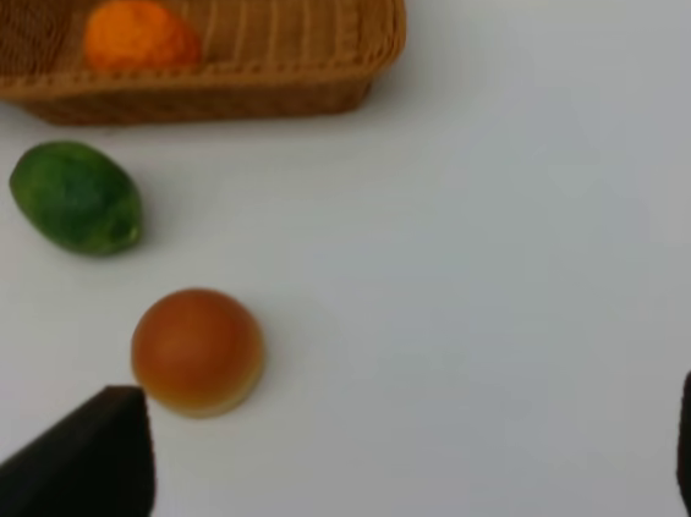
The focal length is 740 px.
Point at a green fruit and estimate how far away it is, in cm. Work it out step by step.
Location: (77, 198)
Opposite edges: (51, 239), (110, 158)
Apparent size = sqrt((110 - 51)^2 + (239 - 158)^2) = 100 px
Real size: about 5.7 cm
Distance from the camera = focal length * real size / apparent size = 740 * 5.7 / 100 = 42.2 cm
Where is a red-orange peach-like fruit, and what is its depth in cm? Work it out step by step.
Location: (197, 350)
Opposite edges: (142, 318), (255, 385)
Apparent size = sqrt((255 - 142)^2 + (385 - 318)^2) = 131 px
Real size: about 6.7 cm
Distance from the camera = focal length * real size / apparent size = 740 * 6.7 / 131 = 37.8 cm
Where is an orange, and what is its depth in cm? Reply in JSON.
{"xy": [138, 36], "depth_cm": 47.2}
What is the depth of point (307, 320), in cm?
42.8
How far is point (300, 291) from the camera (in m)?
0.440
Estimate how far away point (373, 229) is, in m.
0.468
